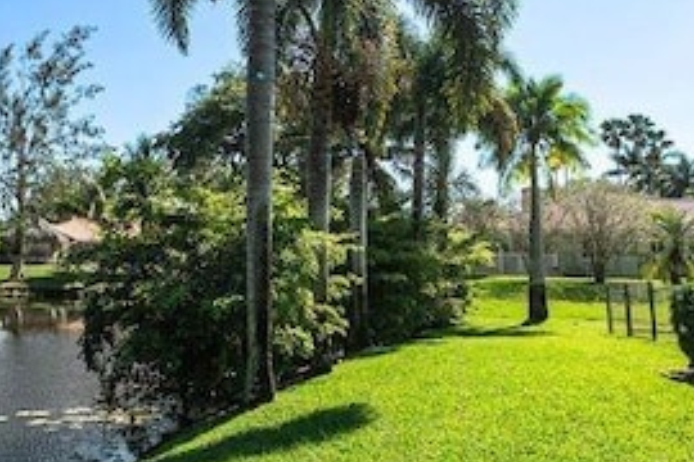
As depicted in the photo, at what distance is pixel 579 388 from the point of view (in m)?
10.1

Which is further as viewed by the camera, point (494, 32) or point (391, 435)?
point (494, 32)

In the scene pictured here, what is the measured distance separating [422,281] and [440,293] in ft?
6.30

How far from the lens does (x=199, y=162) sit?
32.6 metres

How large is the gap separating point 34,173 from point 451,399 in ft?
122

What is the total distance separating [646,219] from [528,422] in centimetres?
3318

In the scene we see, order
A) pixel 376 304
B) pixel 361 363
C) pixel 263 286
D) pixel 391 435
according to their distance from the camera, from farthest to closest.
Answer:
pixel 376 304 > pixel 361 363 > pixel 263 286 > pixel 391 435

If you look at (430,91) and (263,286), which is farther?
(430,91)

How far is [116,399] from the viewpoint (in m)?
13.2

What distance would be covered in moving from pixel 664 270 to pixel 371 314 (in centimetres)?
2356

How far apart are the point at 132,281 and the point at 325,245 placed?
2.78 m

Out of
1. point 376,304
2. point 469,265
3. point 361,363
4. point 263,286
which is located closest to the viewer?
point 263,286

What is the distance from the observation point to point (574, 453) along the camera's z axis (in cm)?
728

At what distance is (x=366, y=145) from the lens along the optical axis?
16222 millimetres

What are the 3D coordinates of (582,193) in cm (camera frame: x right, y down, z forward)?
(1060, -183, 4128)

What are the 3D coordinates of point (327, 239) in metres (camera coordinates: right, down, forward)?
(-0.32, 0.12, 11.82)

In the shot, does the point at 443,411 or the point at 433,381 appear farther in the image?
the point at 433,381

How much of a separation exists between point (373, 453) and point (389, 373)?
174 inches

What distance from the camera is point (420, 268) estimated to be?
17749 millimetres

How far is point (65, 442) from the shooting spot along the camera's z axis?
1090 cm

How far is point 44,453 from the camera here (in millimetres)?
10360

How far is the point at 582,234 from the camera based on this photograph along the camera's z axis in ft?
136

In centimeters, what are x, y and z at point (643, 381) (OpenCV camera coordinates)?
(344, 179, 1087)
